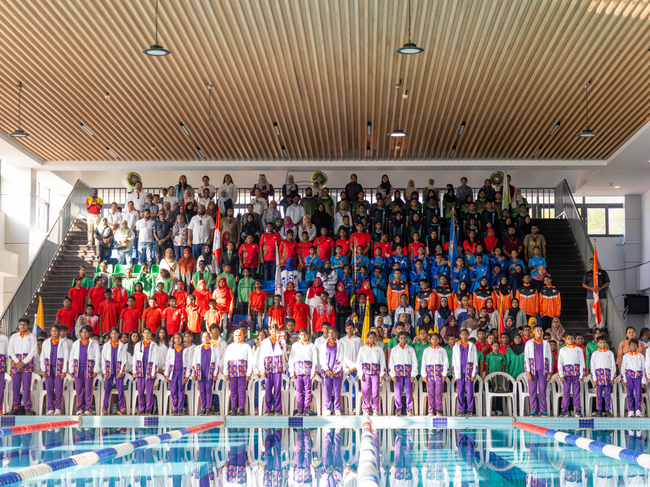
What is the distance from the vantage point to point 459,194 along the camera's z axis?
1997cm

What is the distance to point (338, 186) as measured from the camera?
23917 mm

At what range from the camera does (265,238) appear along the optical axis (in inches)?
666

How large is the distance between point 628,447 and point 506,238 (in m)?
8.69

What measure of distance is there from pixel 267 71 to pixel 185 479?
352 inches

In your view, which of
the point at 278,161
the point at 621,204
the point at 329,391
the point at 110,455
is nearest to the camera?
the point at 110,455

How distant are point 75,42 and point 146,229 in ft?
20.2

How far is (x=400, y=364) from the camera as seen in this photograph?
1281cm

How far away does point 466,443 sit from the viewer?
31.5 feet

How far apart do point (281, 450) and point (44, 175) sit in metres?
15.8

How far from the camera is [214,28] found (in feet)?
38.8

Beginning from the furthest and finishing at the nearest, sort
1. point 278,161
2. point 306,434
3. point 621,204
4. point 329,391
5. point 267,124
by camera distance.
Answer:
point 621,204 → point 278,161 → point 267,124 → point 329,391 → point 306,434

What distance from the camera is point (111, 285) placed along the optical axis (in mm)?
16124

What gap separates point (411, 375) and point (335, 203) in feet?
36.4

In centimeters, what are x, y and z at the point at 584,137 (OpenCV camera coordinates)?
(626, -256, 1753)

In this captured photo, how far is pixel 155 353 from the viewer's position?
1313 cm

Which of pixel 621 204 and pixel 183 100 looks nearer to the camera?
pixel 183 100

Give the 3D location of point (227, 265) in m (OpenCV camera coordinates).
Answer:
(-2.14, 0.48, 15.79)

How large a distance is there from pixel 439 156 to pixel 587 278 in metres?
5.34

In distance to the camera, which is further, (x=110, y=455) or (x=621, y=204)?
(x=621, y=204)

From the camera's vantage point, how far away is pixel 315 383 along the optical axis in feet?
44.5

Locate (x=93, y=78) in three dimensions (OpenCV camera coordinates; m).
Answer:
(-4.48, -3.21, 13.90)

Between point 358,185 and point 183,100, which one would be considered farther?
point 358,185
